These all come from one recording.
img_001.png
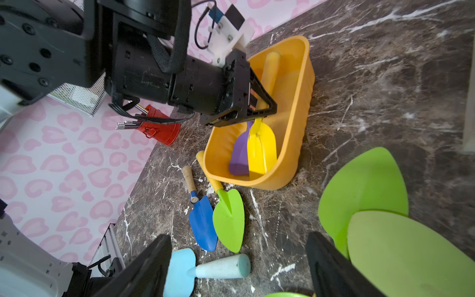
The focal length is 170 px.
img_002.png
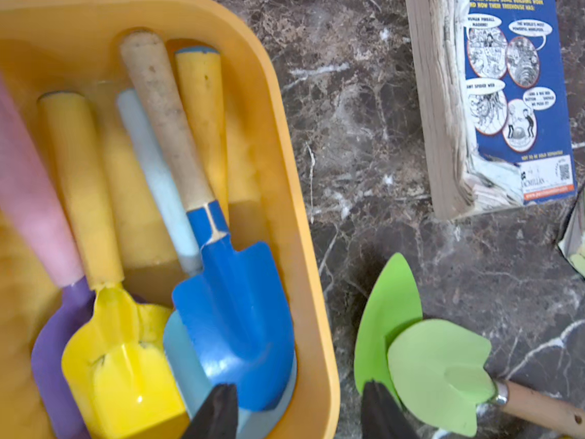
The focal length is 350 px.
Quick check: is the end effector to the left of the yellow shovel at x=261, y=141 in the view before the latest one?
Yes.
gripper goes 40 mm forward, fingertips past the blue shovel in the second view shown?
No.
